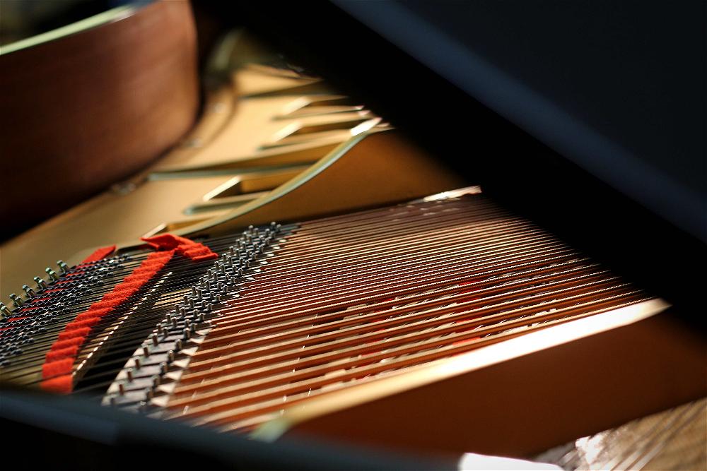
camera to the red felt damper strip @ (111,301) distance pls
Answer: 1.2 metres
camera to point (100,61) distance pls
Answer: 1.5 metres
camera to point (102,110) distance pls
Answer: 1.6 metres
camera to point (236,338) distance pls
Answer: 1.1 metres
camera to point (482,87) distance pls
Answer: 0.8 metres
